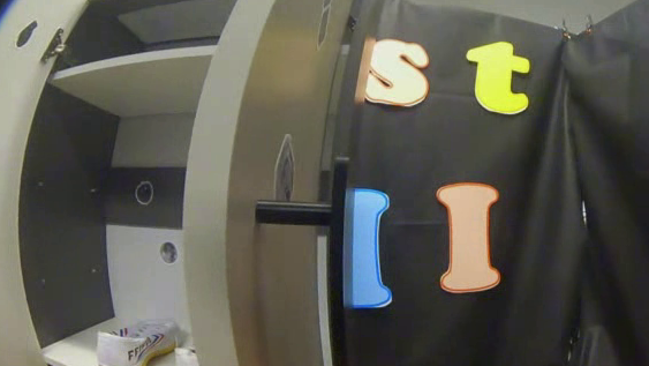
I want to know how far pixel (517, 146) is from pixel (401, 264).
(a) 50 centimetres
(b) 75 centimetres
(c) 112 centimetres
a

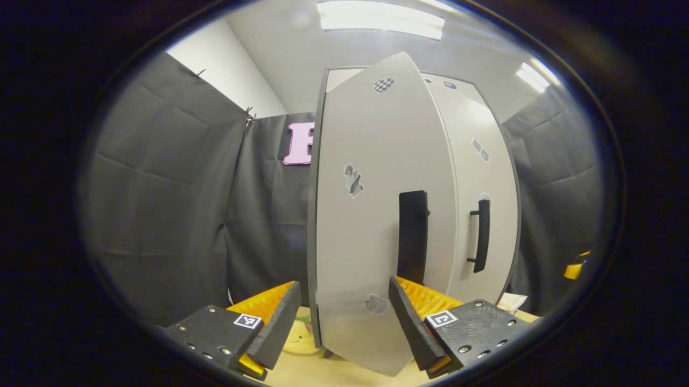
I want to know how far pixel (242, 153) is from pixel (323, 316).
(a) 125 centimetres
(b) 80 centimetres
(c) 33 centimetres
(d) 51 centimetres
a

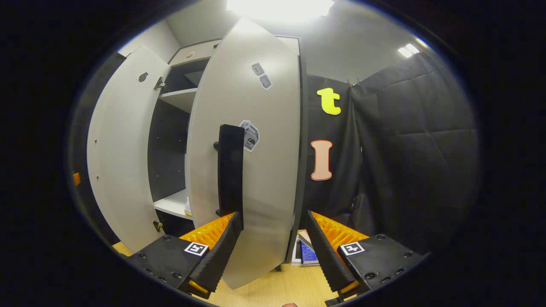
I want to know how far pixel (334, 160) is from pixel (325, 61).
(a) 78 centimetres
(b) 170 centimetres
(c) 115 centimetres
(d) 251 centimetres
c

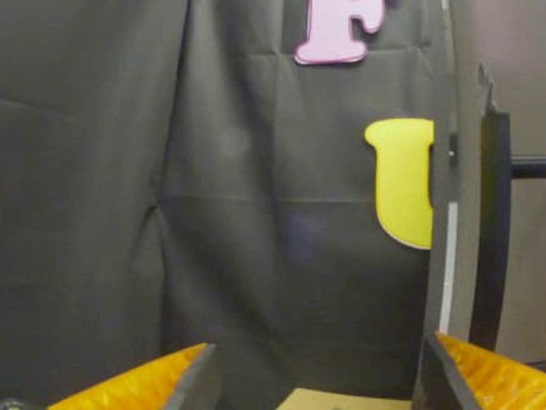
I want to know how far pixel (395, 16) is from pixel (193, 89).
(a) 45 centimetres
(b) 97 centimetres
(c) 66 centimetres
(d) 143 centimetres
c

